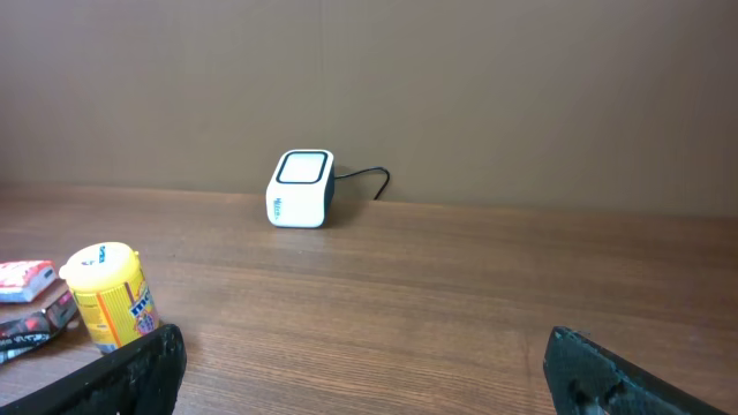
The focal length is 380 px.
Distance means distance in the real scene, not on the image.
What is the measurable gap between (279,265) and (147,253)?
19.9 centimetres

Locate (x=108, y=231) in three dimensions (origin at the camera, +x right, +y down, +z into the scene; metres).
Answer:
(-0.406, 0.039, 0.586)

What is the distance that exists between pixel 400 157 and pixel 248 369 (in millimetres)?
416

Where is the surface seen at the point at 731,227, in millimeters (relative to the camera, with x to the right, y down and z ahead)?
(522, 30, 528)

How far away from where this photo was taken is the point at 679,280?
42.2 centimetres

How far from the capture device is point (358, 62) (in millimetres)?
585

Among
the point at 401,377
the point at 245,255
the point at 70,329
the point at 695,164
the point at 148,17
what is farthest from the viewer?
the point at 148,17

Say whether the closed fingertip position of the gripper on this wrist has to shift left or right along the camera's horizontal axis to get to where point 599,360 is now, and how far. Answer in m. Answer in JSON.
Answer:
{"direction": "right", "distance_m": 0.047}

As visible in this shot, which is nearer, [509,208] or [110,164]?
[509,208]

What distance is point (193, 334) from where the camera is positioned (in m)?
0.370

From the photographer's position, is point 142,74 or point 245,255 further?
point 142,74

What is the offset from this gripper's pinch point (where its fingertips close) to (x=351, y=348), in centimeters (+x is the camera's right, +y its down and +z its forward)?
(-1.3, 9.8, 25.3)

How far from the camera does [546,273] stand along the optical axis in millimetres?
444

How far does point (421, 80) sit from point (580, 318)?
0.392 meters

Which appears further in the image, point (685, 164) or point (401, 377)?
point (685, 164)

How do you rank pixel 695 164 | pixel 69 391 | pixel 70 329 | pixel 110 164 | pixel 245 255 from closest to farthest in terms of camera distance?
pixel 69 391
pixel 70 329
pixel 245 255
pixel 695 164
pixel 110 164

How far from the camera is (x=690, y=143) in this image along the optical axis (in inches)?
21.21

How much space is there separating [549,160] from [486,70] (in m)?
0.175

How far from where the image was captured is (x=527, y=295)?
0.407 metres

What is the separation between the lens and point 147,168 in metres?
0.750

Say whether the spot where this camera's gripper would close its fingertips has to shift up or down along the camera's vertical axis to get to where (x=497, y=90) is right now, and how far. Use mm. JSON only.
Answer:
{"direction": "up", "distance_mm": 210}

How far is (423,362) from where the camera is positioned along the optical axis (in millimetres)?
329

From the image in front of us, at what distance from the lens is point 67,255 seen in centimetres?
52.0

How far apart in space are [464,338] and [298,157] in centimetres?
38.5

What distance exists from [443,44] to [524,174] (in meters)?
0.243

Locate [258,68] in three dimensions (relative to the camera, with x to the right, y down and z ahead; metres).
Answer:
(-0.177, -0.229, 0.620)

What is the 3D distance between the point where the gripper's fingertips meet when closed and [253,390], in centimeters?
26.1
